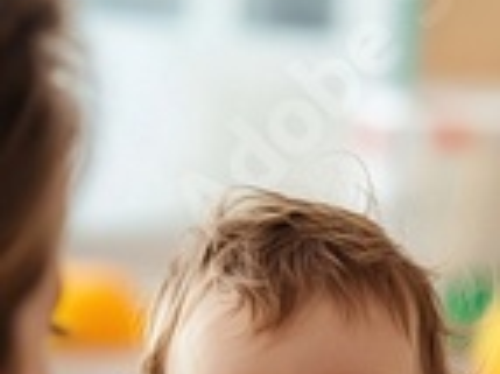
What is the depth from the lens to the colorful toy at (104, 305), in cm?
716.1
